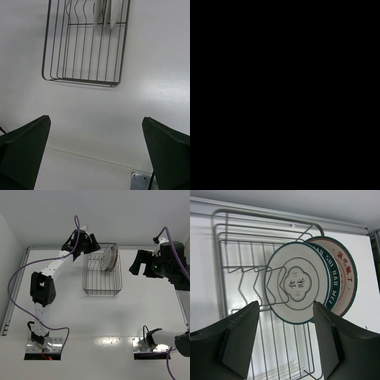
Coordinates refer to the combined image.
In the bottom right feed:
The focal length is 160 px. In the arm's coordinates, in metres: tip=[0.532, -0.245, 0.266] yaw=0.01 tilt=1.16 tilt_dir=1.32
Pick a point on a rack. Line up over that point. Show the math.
Rack: at (228, 269)
Where the gripper would land: (234, 312)
Gap right in the picture ≈ -0.022 m
Gap up in the picture ≈ 0.098 m
Picture right, in the arm's axes = (cos(yaw), sin(yaw)) = (cos(0.01), sin(0.01)) = (1.000, 0.010)
Picture up, in the arm's axes = (-sin(yaw), cos(yaw)) = (-0.010, 1.000)
Move = gap right × picture right + gap up × picture up = -0.022 × (1.000, 0.010) + 0.098 × (-0.010, 1.000) = (-0.023, 0.098) m
New position = tip + move = (0.532, -0.245) + (-0.023, 0.098) = (0.509, -0.147) m
Length of the move = √((-0.023)² + 0.098²) = 0.101 m
Lined up already (within 0.02 m)? 0.101 ≥ 0.02, so no
